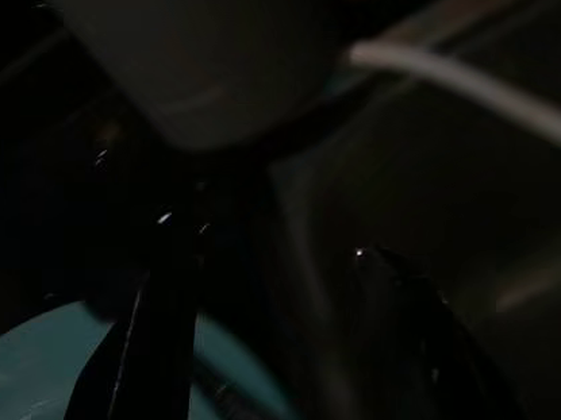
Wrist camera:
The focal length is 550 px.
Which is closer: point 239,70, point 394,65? point 239,70
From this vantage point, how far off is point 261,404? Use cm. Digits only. 14
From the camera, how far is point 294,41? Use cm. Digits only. 24
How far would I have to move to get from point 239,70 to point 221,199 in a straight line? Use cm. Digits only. 6
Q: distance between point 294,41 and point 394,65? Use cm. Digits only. 6
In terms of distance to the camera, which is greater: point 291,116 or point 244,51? point 291,116
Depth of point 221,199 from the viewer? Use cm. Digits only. 25
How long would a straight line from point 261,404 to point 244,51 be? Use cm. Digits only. 15
